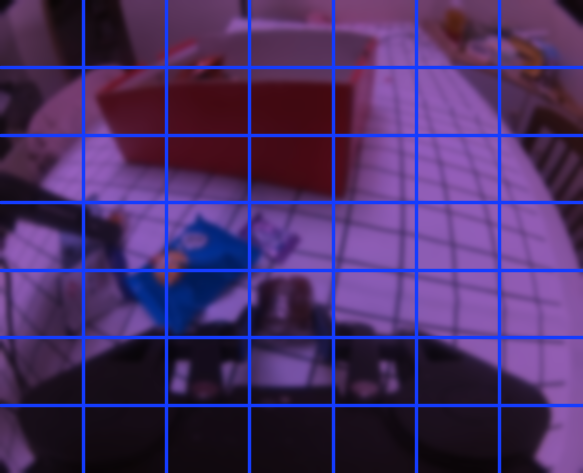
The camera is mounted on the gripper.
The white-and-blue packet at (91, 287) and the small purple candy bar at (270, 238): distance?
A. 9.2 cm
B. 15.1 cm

B.

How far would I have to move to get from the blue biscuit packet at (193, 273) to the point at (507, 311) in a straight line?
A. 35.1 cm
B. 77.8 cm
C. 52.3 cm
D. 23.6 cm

D.

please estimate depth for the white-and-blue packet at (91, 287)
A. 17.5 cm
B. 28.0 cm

A.

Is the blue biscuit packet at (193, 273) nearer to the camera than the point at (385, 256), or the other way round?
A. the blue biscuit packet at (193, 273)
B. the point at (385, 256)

A.

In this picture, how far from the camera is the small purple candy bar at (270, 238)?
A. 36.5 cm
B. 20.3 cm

B.

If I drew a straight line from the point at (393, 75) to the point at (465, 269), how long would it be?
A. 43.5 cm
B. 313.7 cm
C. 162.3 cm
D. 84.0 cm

A.

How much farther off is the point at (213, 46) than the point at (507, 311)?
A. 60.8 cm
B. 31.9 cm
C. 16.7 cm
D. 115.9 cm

C.

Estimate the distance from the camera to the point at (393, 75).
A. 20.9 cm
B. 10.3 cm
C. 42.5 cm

C.

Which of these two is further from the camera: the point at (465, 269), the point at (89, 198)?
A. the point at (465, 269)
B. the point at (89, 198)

B.

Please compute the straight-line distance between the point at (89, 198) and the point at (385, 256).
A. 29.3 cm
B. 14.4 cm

A.

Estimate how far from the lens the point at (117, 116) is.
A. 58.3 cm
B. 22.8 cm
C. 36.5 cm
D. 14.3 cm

B.

